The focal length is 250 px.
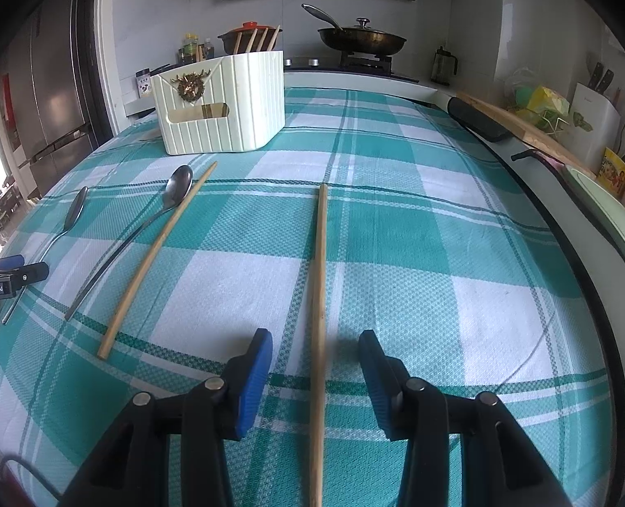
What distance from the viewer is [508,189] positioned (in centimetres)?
25.4

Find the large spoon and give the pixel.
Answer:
(74,215)

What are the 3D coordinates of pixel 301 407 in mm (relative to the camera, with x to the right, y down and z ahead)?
(-5, 70, 100)

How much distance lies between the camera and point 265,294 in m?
0.144

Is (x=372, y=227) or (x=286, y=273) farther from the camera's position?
(x=372, y=227)

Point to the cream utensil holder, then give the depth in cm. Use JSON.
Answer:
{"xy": [220, 105], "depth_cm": 24.4}

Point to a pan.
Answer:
(360,39)

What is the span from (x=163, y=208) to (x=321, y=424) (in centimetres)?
22.1

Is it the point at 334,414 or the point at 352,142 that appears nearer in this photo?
the point at 334,414

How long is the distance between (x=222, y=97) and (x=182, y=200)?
0.439ft

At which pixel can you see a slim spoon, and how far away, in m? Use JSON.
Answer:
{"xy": [171, 199], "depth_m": 0.208}

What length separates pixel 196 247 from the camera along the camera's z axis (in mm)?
172

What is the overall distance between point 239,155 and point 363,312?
0.241 meters

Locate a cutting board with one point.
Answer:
(524, 125)

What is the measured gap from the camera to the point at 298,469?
0.257 ft

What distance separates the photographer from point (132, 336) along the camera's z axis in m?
0.119

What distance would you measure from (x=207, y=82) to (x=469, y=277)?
0.320 m

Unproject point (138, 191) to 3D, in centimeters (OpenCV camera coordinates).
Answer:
(-20.3, -7.5, 23.7)

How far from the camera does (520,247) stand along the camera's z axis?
0.176m

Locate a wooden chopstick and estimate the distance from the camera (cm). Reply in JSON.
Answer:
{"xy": [319, 298], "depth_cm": 14.2}

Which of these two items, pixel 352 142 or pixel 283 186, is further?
pixel 352 142

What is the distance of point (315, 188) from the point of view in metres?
0.224

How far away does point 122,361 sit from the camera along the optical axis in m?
0.107
